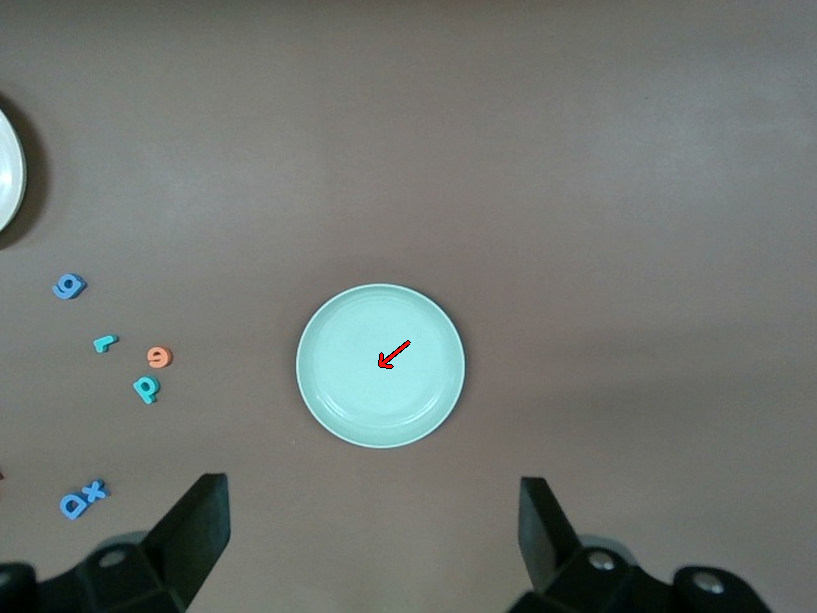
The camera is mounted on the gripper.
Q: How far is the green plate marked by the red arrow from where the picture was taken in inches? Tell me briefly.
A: Looks like 24 inches.
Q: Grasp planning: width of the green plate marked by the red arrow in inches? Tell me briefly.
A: Around 8 inches, I'd say.
